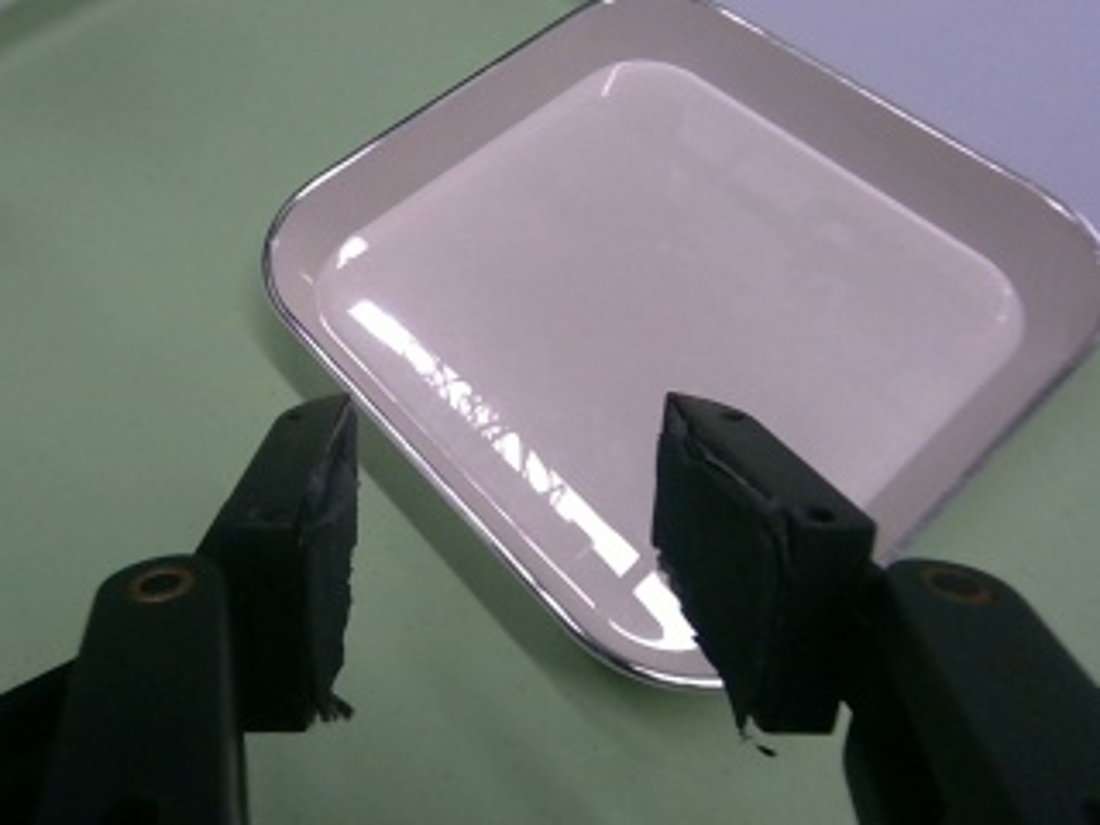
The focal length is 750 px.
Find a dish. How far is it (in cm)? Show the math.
Position in the image: (678, 345)
Edge pixels: (485, 70), (921, 524)
Size in the image = √((921 − 485)² + (524 − 70)²) = 629 px
Actual size ≈ 16.1 cm
Distance from the camera = focal length × actual size / size in the image = 750 × 16.1 / 629 = 19.2 cm
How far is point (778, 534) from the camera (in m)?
0.073
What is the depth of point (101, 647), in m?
0.062
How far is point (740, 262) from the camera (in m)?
0.187
